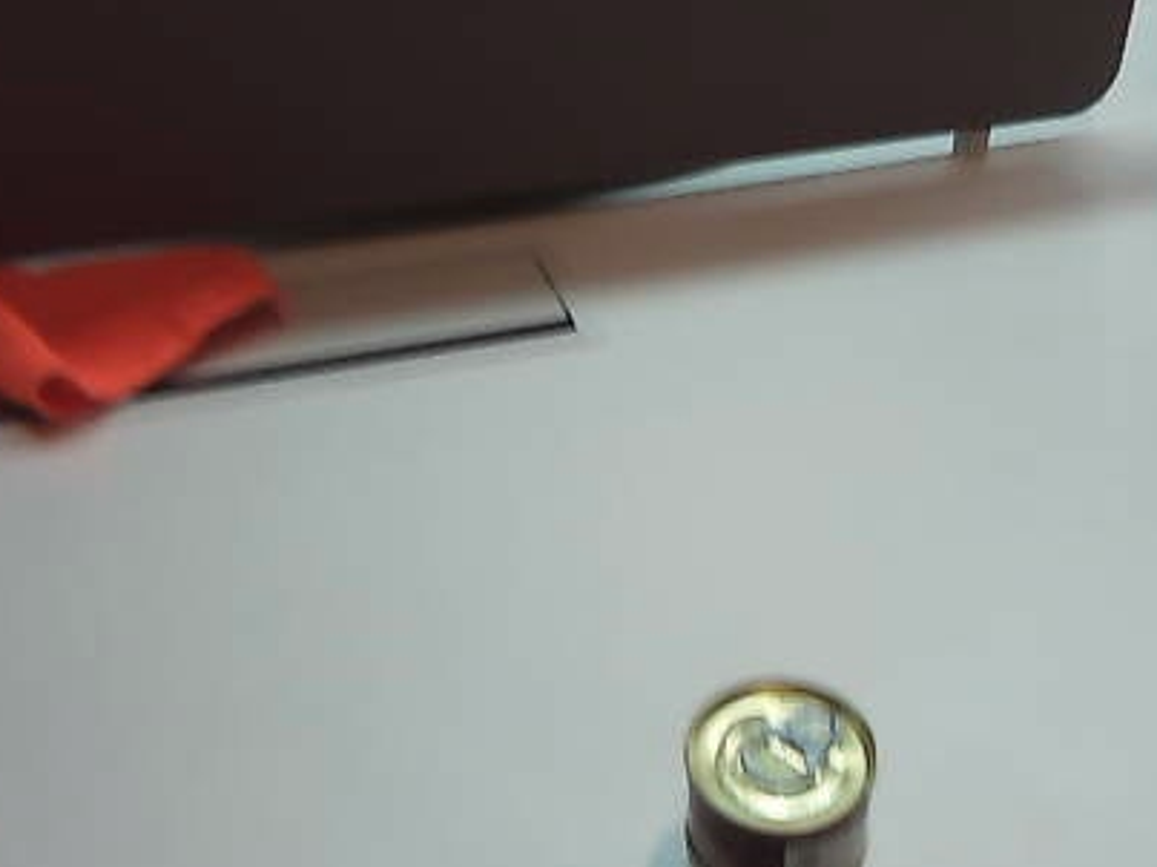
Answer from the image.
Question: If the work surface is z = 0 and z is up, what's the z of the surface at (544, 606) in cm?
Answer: About 0.0 cm

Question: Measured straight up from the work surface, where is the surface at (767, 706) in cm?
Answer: About 7.1 cm

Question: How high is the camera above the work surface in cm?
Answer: About 35.8 cm

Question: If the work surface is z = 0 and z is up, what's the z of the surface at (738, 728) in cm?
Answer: About 7.1 cm

